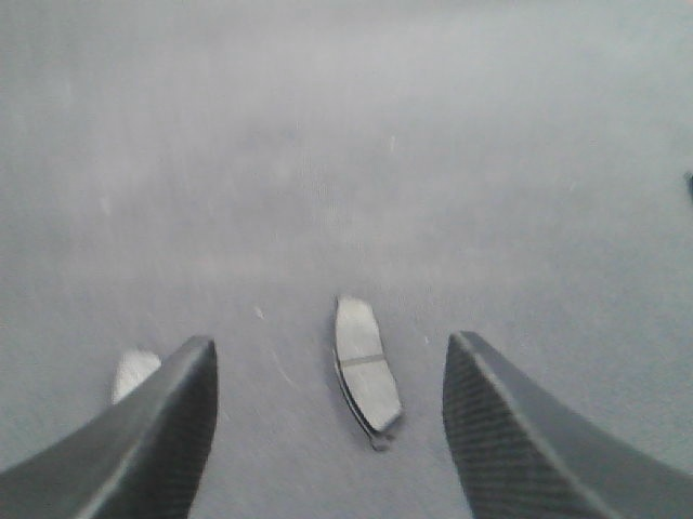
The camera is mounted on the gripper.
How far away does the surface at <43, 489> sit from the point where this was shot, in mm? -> It's 67 mm away.
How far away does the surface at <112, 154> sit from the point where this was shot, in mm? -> It's 509 mm away.
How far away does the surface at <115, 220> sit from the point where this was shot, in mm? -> It's 455 mm away.
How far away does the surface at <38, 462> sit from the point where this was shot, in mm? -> It's 75 mm away.
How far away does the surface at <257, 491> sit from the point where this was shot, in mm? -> It's 323 mm away.
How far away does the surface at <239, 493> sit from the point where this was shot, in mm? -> It's 322 mm away.
